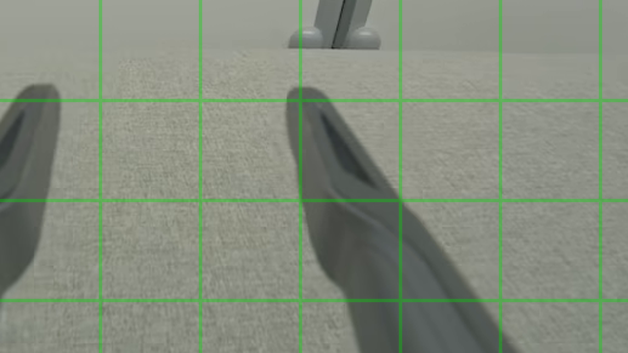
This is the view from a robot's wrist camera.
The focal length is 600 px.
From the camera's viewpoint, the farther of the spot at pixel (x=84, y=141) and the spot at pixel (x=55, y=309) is the spot at pixel (x=84, y=141).
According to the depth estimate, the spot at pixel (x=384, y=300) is 0.075 m from the camera.
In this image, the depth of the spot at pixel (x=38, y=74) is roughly 0.305 m.
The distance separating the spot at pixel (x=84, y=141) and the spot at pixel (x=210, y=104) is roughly 0.072 m.
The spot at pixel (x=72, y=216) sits 0.224 m from the camera.
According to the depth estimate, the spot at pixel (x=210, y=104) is 0.309 m from the camera.
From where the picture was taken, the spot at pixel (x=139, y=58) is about 0.340 m away.
